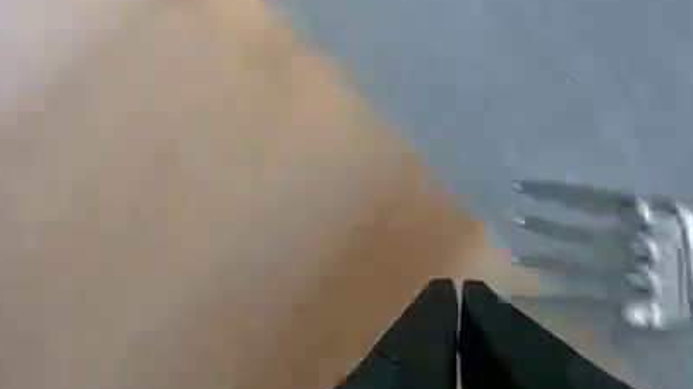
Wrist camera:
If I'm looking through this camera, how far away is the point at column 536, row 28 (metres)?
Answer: 0.128 metres.
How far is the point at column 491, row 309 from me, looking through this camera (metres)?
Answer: 0.088 metres.
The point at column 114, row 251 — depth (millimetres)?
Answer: 120 millimetres.
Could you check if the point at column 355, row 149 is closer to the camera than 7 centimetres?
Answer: Nope.
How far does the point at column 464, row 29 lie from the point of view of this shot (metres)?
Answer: 0.128 metres.
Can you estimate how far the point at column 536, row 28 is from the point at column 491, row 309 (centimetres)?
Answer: 7.3 centimetres.
